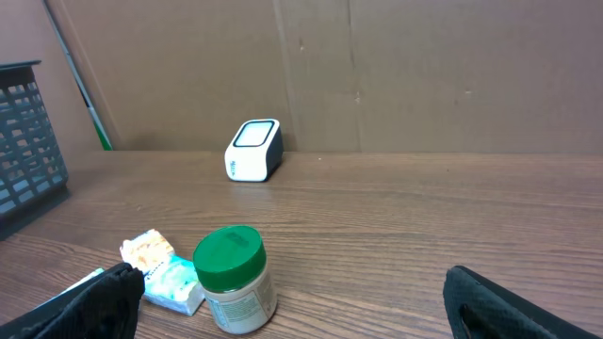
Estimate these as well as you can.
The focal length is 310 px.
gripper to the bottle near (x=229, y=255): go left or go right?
left
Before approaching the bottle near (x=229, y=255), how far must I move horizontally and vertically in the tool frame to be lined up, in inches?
left by 2.5 inches and down by 4.5 inches
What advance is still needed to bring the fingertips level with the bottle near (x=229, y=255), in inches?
approx. 5.7 inches
